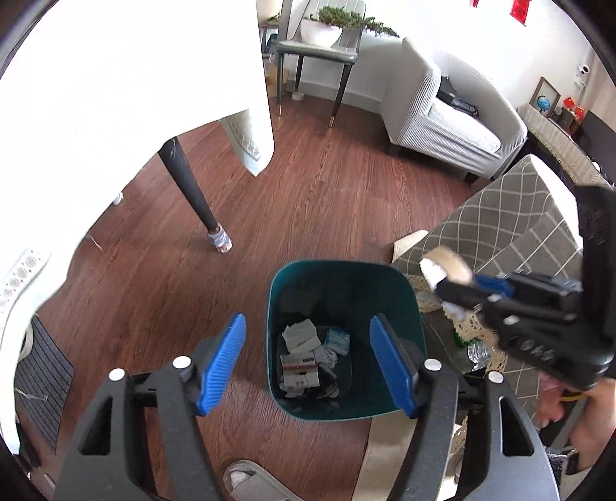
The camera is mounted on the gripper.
Say which is more distant from the camera: the point at column 458, row 268 or the point at column 279, row 98. The point at column 279, row 98
is the point at column 231, row 240 behind the point at column 186, row 142 depth-wise No
Is the point at column 350, row 264 further back in the scene than the point at column 467, row 191? No
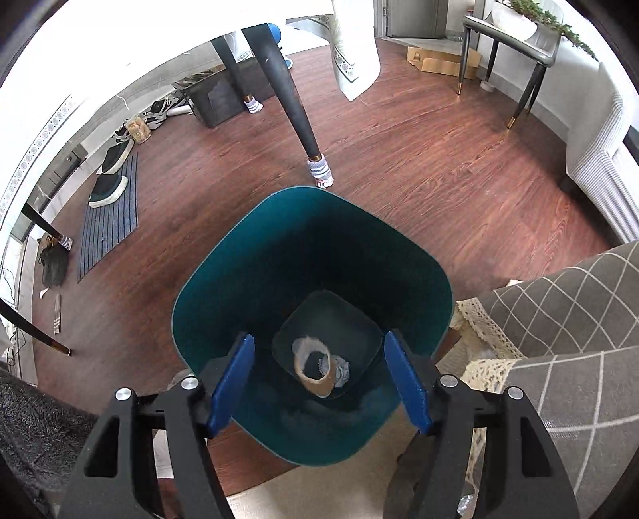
Say which is more distant from the camera: the point at column 364, row 142 or the point at column 191, row 321. The point at column 364, row 142
is the point at column 498, row 403 behind the point at column 333, row 319 depth-wise No
Is the point at column 307, row 332 further back in the scene than the point at column 186, row 301? Yes
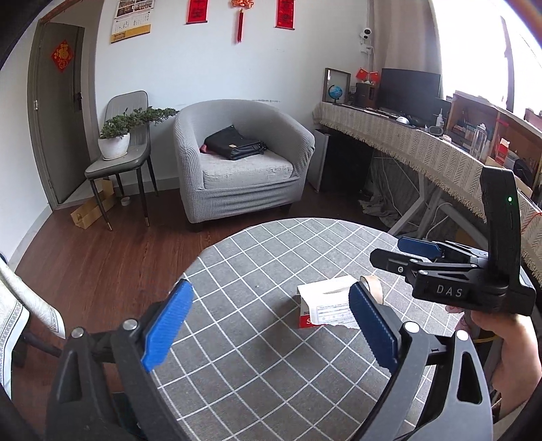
Say which is more distant from the camera: the point at column 372, row 336 or the point at column 147, row 161. The point at column 147, row 161
Is the point at column 105, row 264 further back in the scene than the point at column 309, row 58? No
